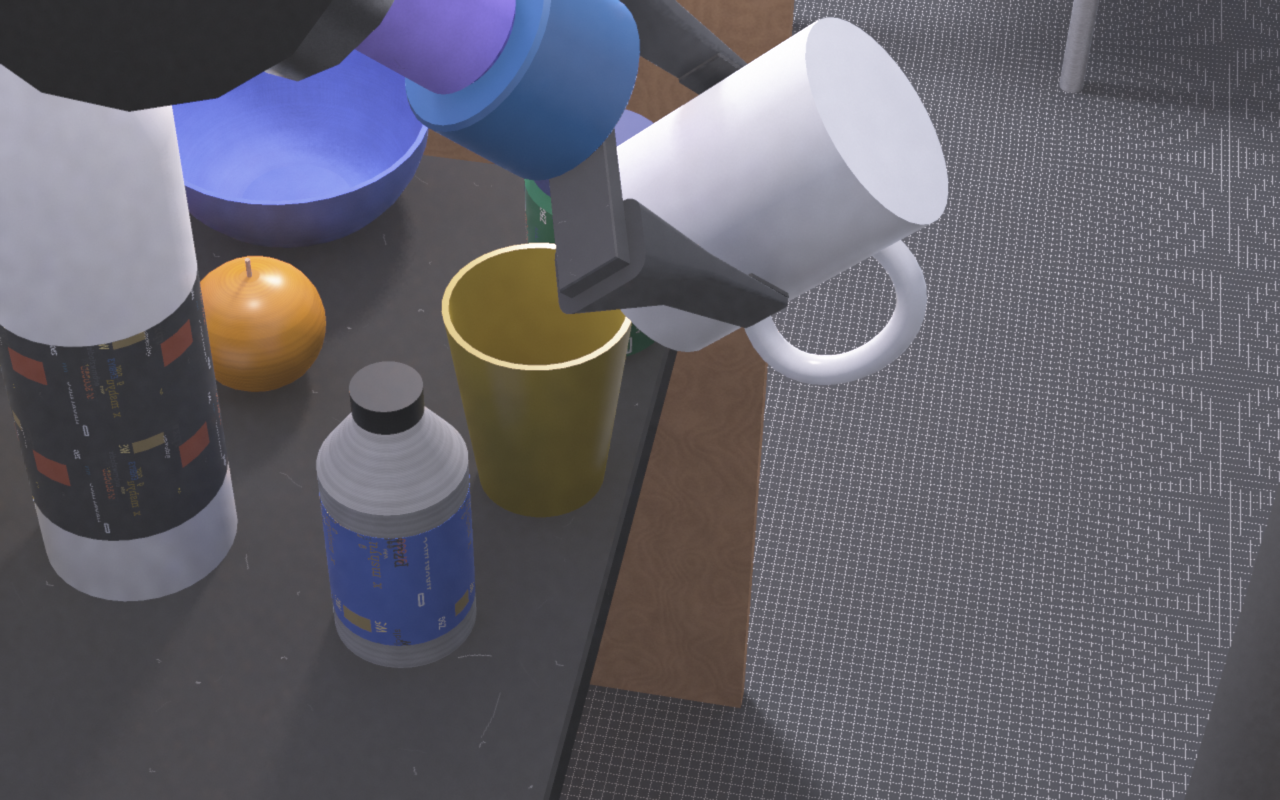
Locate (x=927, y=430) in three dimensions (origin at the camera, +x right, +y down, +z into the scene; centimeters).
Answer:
(28.3, 3.0, 221.6)

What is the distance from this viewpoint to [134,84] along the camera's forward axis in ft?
1.795

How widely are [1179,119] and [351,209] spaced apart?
1.656m

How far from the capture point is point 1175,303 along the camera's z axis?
7.742 feet

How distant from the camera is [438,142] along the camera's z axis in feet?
5.232

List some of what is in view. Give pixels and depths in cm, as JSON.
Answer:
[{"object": "mug", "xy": [797, 188], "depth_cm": 68.4}, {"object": "bowl", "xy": [300, 154], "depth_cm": 124.5}]

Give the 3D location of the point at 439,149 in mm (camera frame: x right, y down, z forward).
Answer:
(-142, -178, 1599)

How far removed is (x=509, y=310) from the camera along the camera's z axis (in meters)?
1.049

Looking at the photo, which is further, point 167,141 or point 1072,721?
point 1072,721

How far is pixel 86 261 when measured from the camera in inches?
34.60

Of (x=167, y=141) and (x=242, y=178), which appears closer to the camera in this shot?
(x=167, y=141)

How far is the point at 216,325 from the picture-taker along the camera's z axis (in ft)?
3.522

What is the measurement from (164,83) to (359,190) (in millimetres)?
590

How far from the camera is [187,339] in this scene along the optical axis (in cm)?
94.0

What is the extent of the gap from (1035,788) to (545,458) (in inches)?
39.64

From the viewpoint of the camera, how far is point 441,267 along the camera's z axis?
1.185m

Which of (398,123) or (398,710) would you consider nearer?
(398,710)

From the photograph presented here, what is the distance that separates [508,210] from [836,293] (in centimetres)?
117.6
